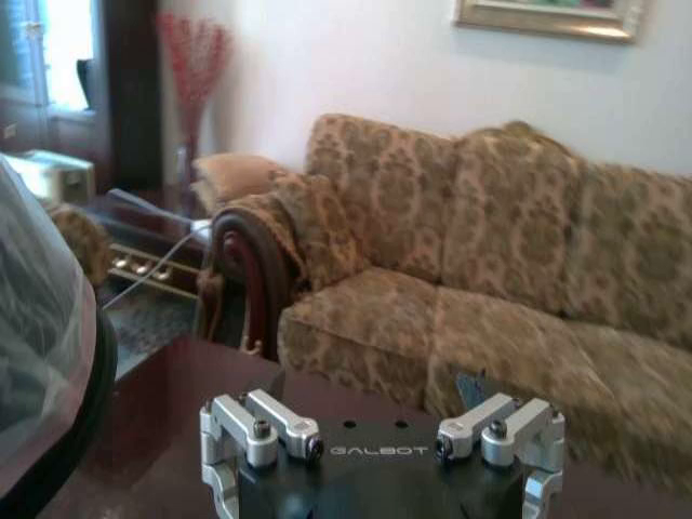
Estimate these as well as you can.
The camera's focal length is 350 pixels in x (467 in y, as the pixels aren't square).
The distance from the camera to the surface at 651,400 comes out to 1.08 meters.
From the camera's viewpoint, the farther of the surface at 159,370 and the surface at 443,75 is the surface at 443,75.
The distance separating the surface at 651,400 and the surface at 310,35 is roughly 1.99 meters.
The range from the camera to the surface at 112,65 is 1.97 meters.
From the lens, the surface at 310,35 is about 2.03 meters away.
The surface at 105,161 appears at a camera distance of 2.04 meters.
Going straight from the surface at 105,161 to the surface at 112,65 covers 0.41 meters.
The photo places the surface at 611,28 at a depth of 1.65 meters.
